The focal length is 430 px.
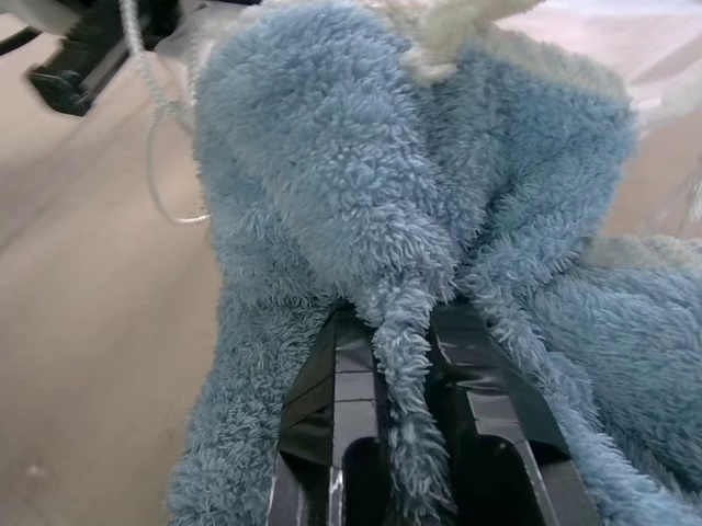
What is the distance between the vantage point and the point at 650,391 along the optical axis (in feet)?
0.250

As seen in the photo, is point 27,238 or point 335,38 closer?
point 335,38

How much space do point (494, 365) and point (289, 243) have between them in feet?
0.139

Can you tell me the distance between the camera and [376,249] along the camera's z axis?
0.073 meters

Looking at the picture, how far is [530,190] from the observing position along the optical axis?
0.283 ft

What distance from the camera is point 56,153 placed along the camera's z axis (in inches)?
10.56

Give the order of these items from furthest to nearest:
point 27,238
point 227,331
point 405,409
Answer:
point 27,238
point 227,331
point 405,409

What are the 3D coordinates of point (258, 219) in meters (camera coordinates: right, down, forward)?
(-0.017, -0.008, 0.085)

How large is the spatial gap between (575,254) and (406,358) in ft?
0.152

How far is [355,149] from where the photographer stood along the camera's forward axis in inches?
2.93

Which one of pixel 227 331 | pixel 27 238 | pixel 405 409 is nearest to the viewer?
pixel 405 409

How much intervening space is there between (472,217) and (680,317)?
0.041m

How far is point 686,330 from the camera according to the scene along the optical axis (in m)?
0.076

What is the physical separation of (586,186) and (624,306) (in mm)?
24

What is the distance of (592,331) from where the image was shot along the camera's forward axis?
0.081 metres

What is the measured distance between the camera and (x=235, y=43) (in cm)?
8.0

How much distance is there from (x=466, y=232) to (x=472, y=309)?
0.049 feet

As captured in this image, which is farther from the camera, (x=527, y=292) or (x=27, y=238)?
(x=27, y=238)

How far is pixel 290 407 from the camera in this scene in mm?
64

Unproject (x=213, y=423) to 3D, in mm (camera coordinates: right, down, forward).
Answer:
(-26, 32, 85)

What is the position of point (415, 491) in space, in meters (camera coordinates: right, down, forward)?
(0.010, 0.032, 0.060)

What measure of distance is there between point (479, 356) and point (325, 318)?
30 mm
